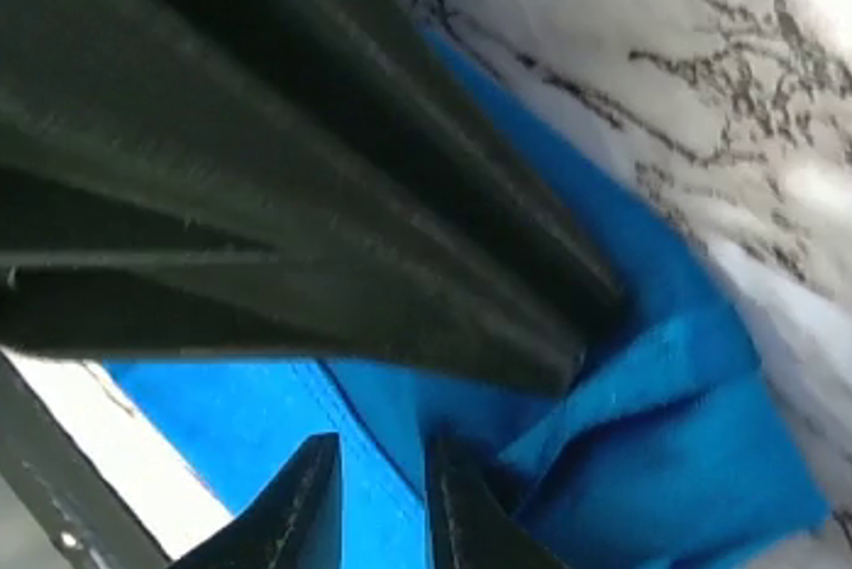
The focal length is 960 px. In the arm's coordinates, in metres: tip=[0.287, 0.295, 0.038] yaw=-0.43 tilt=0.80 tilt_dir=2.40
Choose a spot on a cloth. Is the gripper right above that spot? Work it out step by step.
Cloth: at (655, 477)
Going straight down, the gripper lands at: (481, 387)
Gap right in the picture: about 0.039 m
Gap up in the picture: about 0.015 m (measured in the arm's xy plane; from this camera angle, the point appears below the landing spot)
Picture right, in the arm's axes = (cos(yaw), sin(yaw)) = (cos(-0.43), sin(-0.43)) = (0.909, -0.417)
Picture up, in the arm's axes = (-sin(yaw), cos(yaw)) = (0.417, 0.909)
Move = gap right * picture right + gap up * picture up = 0.039 * (0.909, -0.417) + 0.015 * (0.417, 0.909) = (0.042, -0.003) m
Goal = tip + move = (0.287, 0.295) + (0.042, -0.003) = (0.329, 0.292) m
Length of the move = sqrt(0.042^2 + (-0.003)^2) = 0.042 m
Lined up (within 0.02 m)? 0.042 >= 0.02, so no
